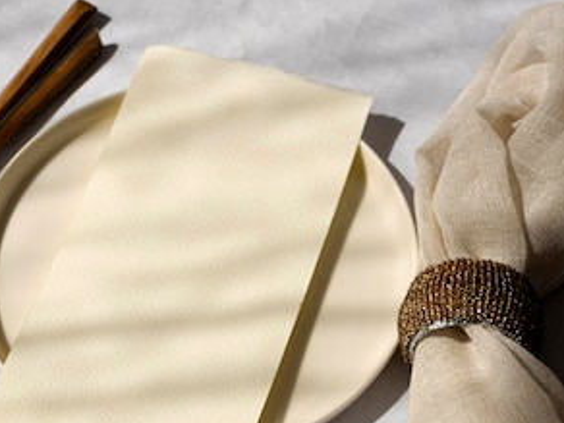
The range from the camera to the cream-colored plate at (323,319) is 88.5 cm.
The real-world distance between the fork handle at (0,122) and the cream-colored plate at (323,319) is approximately 17.2 cm.
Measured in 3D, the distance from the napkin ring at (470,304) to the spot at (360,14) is 19.4 cm.
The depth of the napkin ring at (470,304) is 84.5 cm.
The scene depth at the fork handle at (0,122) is 94.7 cm.
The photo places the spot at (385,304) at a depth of 88.7 cm.
